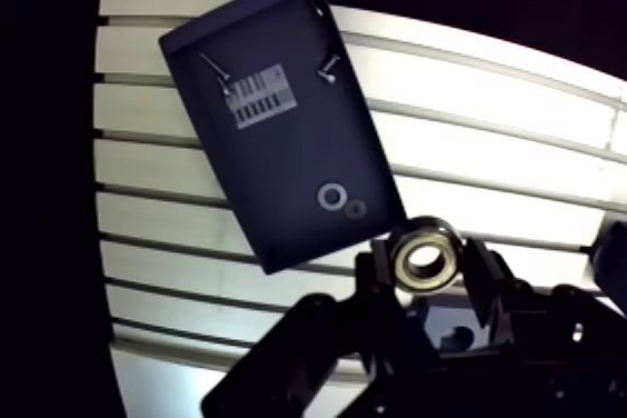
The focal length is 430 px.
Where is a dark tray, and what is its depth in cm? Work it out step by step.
Position in the image: (286, 131)
Edge pixels: (208, 157), (362, 95)
Span in pixels = √((362 - 208)² + (157 - 95)²) = 166 px
True span ≈ 12.8 cm
Depth = focal length · true span / span in pixels = 430 · 12.8 / 166 = 33.2 cm
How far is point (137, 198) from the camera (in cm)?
34.8
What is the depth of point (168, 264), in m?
0.373
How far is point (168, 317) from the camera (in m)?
0.395
